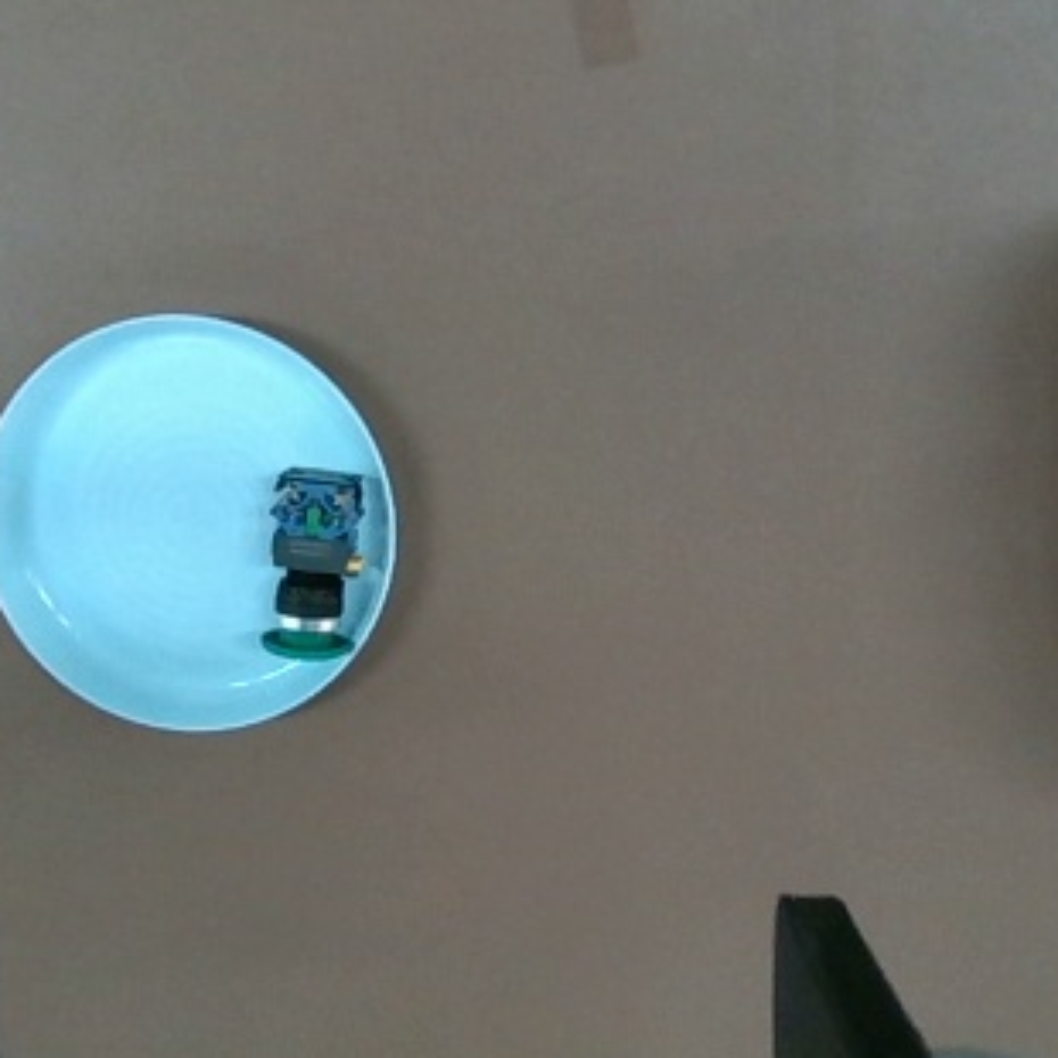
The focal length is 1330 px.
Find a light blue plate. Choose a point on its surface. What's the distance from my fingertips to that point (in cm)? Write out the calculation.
Where the fingertips would meet: pixel (392, 924), depth ≈ 16.4 cm
Light blue plate: pixel (141, 452), depth ≈ 58.5 cm
Ahead = object depth − fingertip depth = 58.5 − 16.4 = 42.1 cm
Right of the fingertips ≈ -13.7 cm
Down from the fingertips ≈ -5.0 cm
Distance = √(ahead² + right² + down²) = √(42.1² + (-13.7)² + (-5.0)²) = 44.6 cm
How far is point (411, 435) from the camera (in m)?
0.577
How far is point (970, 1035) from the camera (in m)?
0.594
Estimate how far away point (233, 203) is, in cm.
56.9
